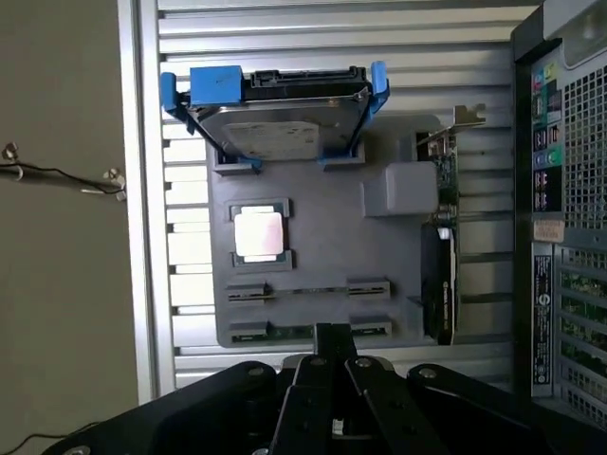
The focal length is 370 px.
Work out whether the spot at (19, 15) or the square silver processor at pixel (260, 234) is the more distant one. -> the spot at (19, 15)
Work out whether the bracket at pixel (466, 117) or the grey holder tray at pixel (322, 242) is the more distant one. -> the grey holder tray
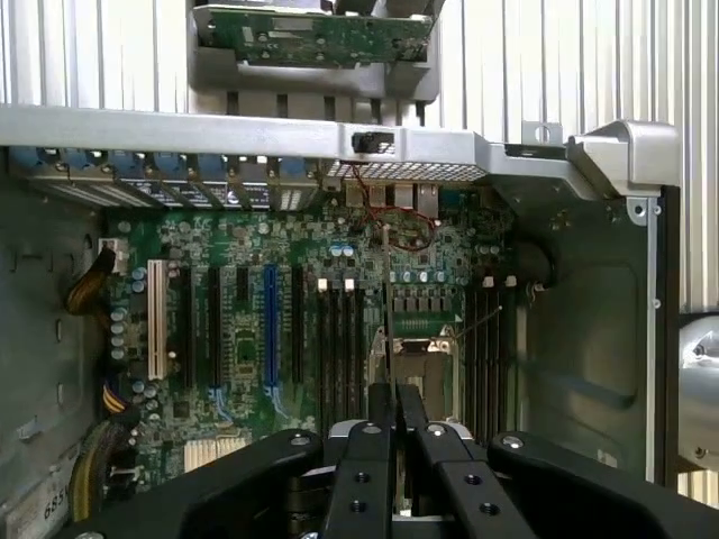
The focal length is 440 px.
Work out whether the spot at (675, 84) or the processor socket at pixel (421, 354) is the more distant one. -> the spot at (675, 84)
Work out whether the spot at (463, 54) or the spot at (289, 184) is the more distant one. -> the spot at (463, 54)
